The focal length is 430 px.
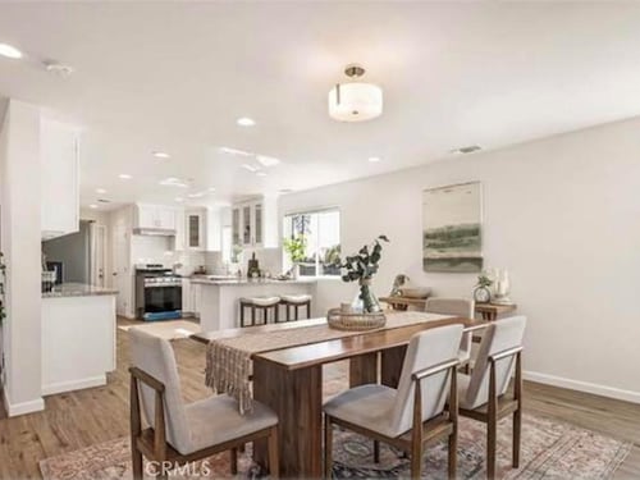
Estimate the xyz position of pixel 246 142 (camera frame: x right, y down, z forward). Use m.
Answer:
(-0.74, -0.99, 4.35)

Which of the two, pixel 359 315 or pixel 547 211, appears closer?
pixel 359 315

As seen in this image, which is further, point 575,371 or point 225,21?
point 575,371

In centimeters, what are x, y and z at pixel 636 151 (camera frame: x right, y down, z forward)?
(270, -75, 359)

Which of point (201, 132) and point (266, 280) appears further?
point (266, 280)

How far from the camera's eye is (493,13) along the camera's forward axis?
2055 millimetres

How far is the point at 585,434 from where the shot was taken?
292 centimetres

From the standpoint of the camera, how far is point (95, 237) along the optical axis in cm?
985

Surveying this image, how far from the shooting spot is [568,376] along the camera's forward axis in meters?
4.00

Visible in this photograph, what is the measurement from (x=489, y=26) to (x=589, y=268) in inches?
106

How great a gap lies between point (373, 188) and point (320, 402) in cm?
421

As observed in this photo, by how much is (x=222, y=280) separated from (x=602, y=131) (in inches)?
194

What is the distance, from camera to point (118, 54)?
2475 mm

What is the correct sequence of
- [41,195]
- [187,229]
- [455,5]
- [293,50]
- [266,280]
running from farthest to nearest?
[187,229] > [266,280] > [41,195] > [293,50] > [455,5]

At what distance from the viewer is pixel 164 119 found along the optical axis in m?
3.62

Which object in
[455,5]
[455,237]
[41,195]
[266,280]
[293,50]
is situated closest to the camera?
[455,5]

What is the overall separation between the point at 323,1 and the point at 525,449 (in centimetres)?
284

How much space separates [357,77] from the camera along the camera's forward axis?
271 centimetres

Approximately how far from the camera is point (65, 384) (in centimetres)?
393

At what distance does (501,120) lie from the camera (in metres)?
3.65

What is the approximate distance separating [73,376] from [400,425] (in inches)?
132

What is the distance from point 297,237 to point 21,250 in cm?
462

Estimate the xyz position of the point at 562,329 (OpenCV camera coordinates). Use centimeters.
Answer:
(233, 86, 405)
